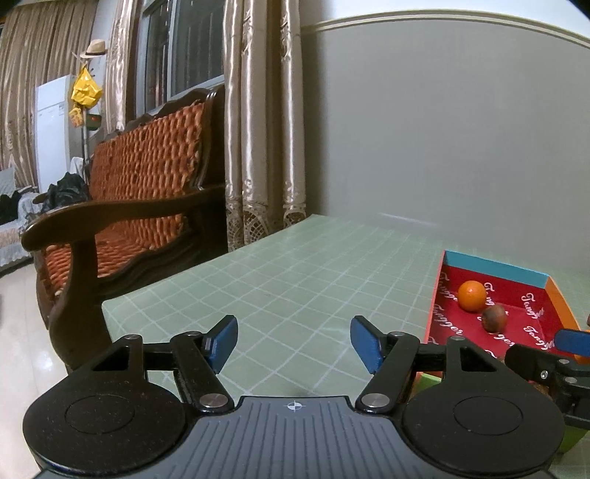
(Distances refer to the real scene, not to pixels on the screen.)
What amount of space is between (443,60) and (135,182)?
1.194 metres

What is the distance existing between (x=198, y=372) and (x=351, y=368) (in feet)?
0.588

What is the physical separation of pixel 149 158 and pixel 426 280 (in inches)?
40.96

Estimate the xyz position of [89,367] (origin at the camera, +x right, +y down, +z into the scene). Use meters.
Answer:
(-0.064, 0.036, 0.063)

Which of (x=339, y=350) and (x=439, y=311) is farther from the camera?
(x=439, y=311)

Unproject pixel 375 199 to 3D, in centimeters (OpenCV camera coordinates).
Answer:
(19.9, -13.5, 64.6)

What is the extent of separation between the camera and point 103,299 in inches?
21.10

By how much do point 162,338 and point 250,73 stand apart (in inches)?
23.92

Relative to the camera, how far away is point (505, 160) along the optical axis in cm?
42.6

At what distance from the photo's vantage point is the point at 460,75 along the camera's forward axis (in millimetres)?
421

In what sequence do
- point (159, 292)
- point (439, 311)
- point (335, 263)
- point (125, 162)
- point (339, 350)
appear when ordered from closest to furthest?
point (339, 350)
point (439, 311)
point (159, 292)
point (335, 263)
point (125, 162)

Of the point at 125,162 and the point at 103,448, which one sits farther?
the point at 125,162

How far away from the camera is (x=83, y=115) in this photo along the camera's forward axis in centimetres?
151.6

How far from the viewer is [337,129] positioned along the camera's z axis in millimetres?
648

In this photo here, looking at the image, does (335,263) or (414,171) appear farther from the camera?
(414,171)

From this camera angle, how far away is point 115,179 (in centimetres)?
119.1

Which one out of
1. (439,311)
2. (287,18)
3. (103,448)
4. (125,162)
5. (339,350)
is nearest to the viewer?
(103,448)

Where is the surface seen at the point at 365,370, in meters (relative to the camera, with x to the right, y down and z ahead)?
(0.062, 0.100, 0.217)

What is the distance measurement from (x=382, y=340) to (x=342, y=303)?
0.218 m

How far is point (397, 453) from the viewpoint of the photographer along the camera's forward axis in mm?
42

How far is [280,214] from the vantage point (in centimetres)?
73.5

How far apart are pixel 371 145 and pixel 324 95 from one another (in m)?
0.190

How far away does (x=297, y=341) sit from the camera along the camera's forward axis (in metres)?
0.256
